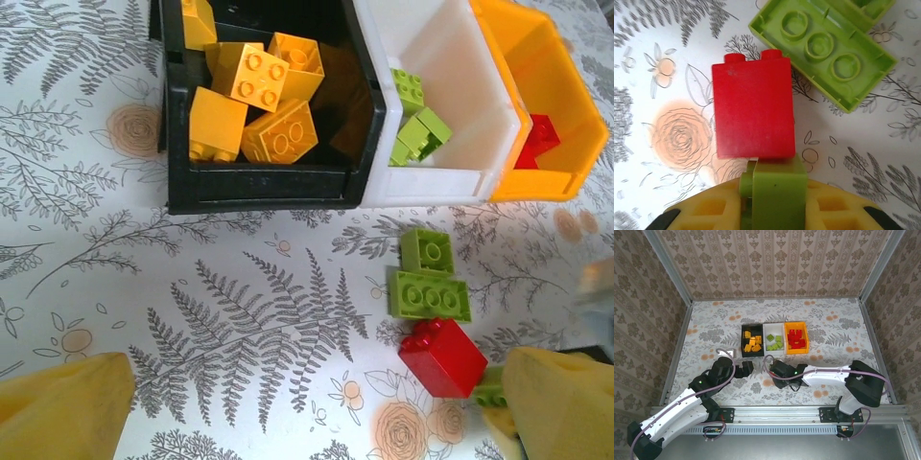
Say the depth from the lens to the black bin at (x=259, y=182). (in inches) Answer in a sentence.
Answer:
In this image, the depth of the black bin at (x=259, y=182) is roughly 8.2 inches.
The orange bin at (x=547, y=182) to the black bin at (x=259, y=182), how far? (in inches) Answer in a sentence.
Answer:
The Euclidean distance from the orange bin at (x=547, y=182) to the black bin at (x=259, y=182) measures 10.6 inches.
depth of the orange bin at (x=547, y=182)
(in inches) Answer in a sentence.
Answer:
The distance between the lens and the orange bin at (x=547, y=182) is 13.0 inches.
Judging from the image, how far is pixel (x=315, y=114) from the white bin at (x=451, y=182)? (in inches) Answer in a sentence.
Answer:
The Euclidean distance from pixel (x=315, y=114) to the white bin at (x=451, y=182) measures 4.5 inches.
